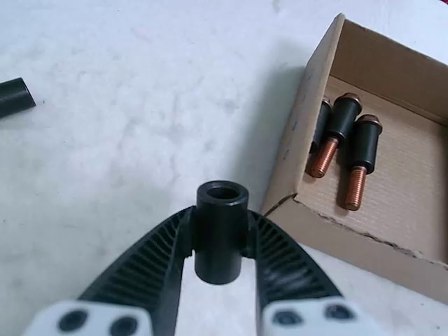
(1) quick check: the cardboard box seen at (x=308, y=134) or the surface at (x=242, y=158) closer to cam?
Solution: cardboard box seen at (x=308, y=134)
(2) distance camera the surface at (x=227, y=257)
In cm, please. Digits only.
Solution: 12.5
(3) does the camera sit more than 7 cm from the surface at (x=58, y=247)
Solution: yes
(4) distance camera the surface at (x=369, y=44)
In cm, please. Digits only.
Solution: 22.7
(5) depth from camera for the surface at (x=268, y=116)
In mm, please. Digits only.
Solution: 230
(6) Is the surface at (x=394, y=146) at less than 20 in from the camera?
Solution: yes
